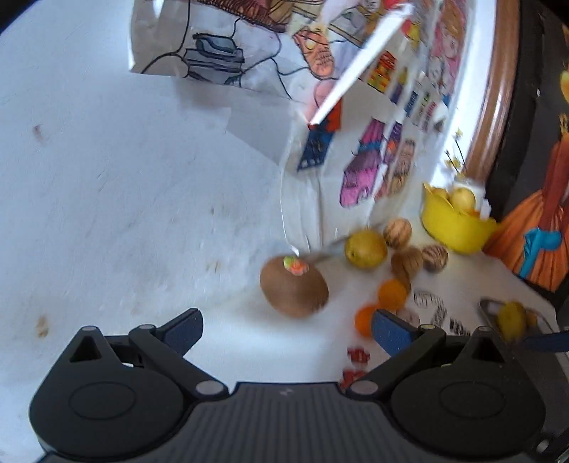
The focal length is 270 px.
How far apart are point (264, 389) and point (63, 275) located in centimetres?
14.0

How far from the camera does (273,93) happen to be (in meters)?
0.161

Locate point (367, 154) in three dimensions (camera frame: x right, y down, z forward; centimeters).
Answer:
(9.4, -10.6, 28.3)

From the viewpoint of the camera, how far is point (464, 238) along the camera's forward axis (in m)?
0.455

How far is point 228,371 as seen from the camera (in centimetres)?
17.0

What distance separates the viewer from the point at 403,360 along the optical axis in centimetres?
7.0

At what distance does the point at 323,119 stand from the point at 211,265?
0.154m

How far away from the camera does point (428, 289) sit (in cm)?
34.1

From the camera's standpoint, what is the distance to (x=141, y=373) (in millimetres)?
59

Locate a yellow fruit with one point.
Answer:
[512, 319]

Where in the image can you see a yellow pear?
(366,248)

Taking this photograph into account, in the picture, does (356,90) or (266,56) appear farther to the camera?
(356,90)

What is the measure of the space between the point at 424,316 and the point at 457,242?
281mm

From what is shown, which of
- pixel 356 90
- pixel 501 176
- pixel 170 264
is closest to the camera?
pixel 170 264

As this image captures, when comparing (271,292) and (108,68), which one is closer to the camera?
(108,68)

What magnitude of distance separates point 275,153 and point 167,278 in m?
0.123

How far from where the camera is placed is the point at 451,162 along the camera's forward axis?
0.507 m

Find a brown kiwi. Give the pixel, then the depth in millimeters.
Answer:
(293, 287), 212 millimeters

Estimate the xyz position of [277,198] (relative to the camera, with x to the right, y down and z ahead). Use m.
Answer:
(-0.008, -0.040, 0.222)

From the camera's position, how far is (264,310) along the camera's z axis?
0.232m
